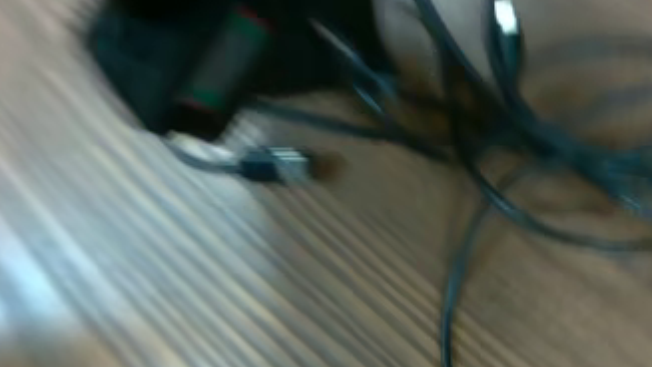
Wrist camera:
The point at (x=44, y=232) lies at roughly 11.8 inches from the camera.
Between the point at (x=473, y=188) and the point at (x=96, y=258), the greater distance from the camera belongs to the point at (x=96, y=258).
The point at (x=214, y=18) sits 6.8 inches from the camera.
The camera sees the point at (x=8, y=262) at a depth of 11.9 inches.
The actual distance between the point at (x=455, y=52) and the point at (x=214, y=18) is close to 4.7 inches.
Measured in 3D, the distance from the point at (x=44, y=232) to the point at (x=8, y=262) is 0.9 inches.
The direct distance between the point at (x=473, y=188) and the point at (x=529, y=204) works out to 0.9 inches.
